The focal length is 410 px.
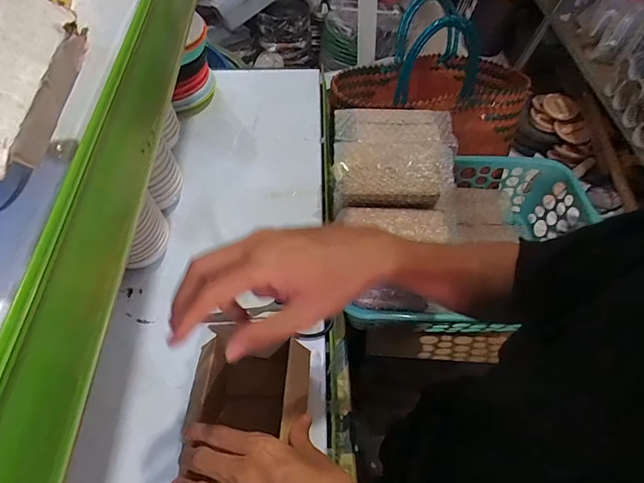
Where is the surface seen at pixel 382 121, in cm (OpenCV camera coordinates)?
(9.3, -18.3, 62.0)

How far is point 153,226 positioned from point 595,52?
2029mm

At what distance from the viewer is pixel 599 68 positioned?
1785mm

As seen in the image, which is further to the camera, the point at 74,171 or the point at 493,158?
the point at 493,158

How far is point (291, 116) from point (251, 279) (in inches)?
20.01

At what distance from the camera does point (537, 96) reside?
2029 mm

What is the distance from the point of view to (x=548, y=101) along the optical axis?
2.021 metres

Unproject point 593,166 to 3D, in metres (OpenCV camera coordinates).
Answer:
(1.252, -0.347, 1.879)

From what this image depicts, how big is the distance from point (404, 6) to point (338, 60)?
0.503 metres

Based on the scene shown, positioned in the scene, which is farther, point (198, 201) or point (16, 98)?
point (198, 201)

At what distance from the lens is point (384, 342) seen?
0.718 m

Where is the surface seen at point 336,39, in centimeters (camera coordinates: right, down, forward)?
(6.5, -89.9, 181.1)

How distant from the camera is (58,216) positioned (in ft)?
0.473

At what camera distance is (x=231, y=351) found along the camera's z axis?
0.273 meters

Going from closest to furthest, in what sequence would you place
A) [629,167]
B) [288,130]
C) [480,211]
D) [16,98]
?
[16,98]
[288,130]
[480,211]
[629,167]

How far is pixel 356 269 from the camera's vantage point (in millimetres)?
273

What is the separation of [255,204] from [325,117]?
8.02 inches

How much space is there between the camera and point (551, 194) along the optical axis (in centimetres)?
77.0

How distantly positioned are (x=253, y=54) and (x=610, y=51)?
152.3 cm

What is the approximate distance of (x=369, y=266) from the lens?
28.1 cm

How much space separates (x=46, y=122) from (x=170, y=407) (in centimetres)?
40.1

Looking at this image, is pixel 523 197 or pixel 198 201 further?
pixel 523 197

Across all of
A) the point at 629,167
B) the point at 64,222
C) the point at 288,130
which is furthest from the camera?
the point at 629,167
